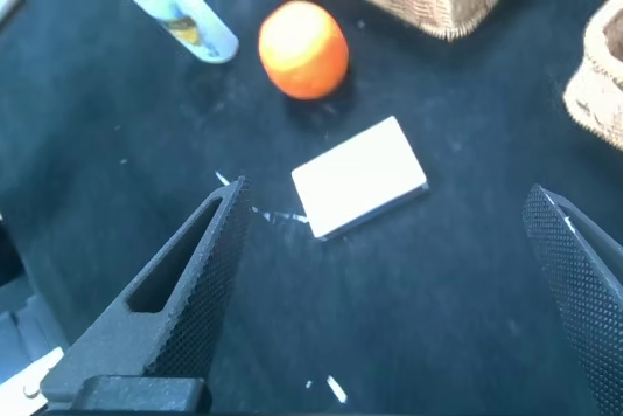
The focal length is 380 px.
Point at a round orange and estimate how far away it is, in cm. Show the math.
Pixel: (303, 48)
Opposite edges: (265, 69), (341, 31)
Span in the image = √((341 - 265)² + (69 - 31)²) = 85 px
Actual span ≈ 6.9 cm
Distance from the camera = focal length · actual span / span in the image = 380 · 6.9 / 85 = 30.8 cm
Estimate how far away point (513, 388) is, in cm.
24.7
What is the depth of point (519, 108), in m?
0.291
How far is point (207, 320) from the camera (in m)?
0.091
